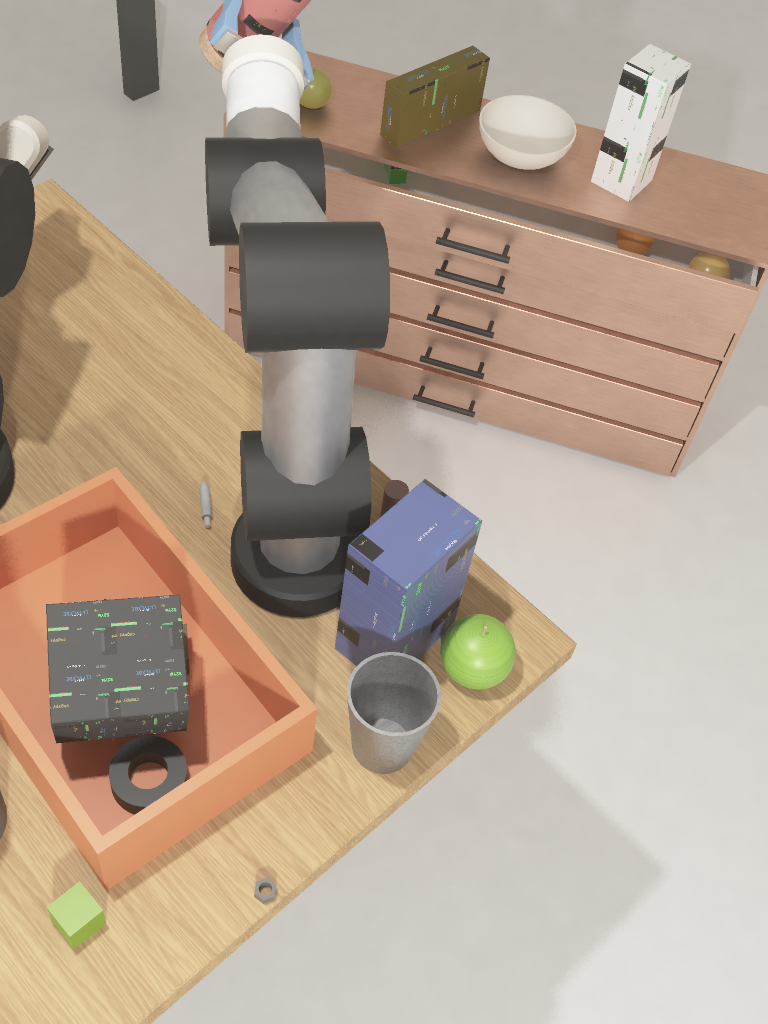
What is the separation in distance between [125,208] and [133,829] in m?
1.876

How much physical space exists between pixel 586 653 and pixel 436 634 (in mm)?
948

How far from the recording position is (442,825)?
5.876 feet

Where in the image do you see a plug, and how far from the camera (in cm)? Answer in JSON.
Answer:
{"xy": [205, 504], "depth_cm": 116.6}

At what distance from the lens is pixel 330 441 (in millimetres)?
982

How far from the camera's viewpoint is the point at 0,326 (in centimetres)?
129.1

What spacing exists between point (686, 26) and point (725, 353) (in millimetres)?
1556

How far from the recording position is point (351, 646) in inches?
42.15

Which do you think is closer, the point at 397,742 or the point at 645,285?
the point at 397,742

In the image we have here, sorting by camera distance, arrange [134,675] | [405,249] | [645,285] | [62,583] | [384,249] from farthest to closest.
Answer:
1. [405,249]
2. [645,285]
3. [62,583]
4. [134,675]
5. [384,249]

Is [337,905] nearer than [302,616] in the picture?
No

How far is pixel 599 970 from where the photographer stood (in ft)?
5.535

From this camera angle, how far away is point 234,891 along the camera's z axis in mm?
956

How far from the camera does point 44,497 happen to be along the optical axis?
3.819 feet

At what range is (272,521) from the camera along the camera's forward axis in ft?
3.325

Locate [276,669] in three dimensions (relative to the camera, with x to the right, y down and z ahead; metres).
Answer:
(-0.087, 0.128, 0.993)

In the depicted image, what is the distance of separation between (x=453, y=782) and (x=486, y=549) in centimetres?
43.8

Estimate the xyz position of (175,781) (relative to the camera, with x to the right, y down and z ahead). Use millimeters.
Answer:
(-167, 216, 983)
